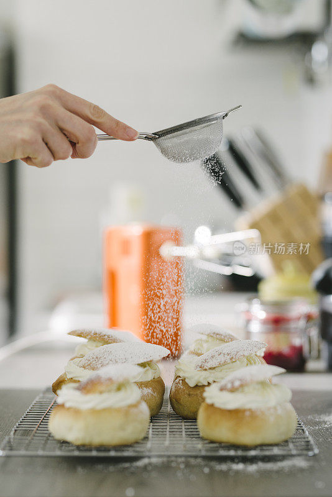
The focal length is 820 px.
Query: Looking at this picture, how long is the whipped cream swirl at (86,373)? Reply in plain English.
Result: The real-world length of the whipped cream swirl at (86,373) comes to approximately 0.091 m.
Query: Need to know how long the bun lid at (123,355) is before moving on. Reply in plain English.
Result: Taking its longest dimension, the bun lid at (123,355) measures about 0.082 m.
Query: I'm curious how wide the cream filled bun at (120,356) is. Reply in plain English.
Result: The cream filled bun at (120,356) is roughly 0.087 m across.
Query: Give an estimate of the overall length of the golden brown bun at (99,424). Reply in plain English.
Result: The estimate for the length of the golden brown bun at (99,424) is 0.083 m.
